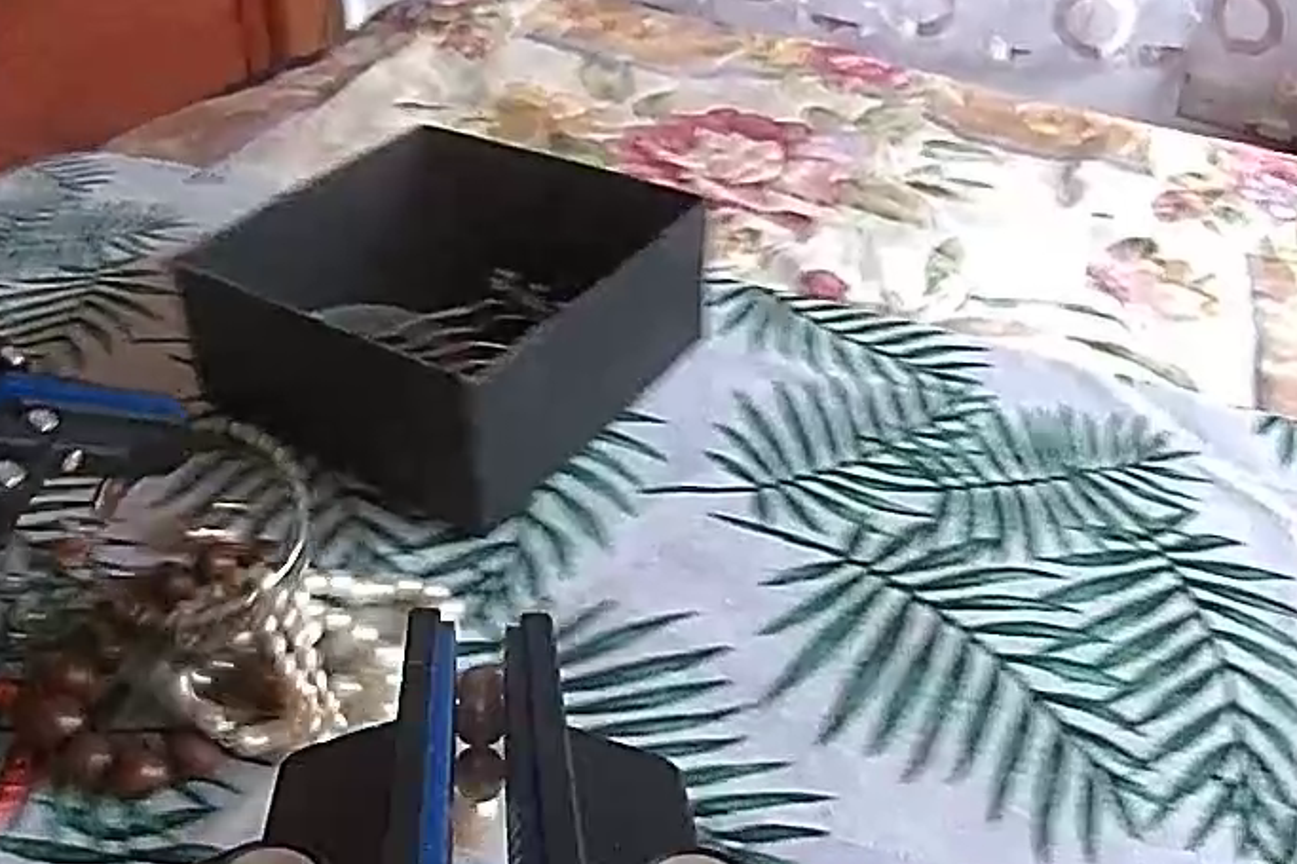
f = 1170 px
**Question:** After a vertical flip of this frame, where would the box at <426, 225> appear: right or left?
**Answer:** left

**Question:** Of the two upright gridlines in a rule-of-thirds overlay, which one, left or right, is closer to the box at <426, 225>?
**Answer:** left

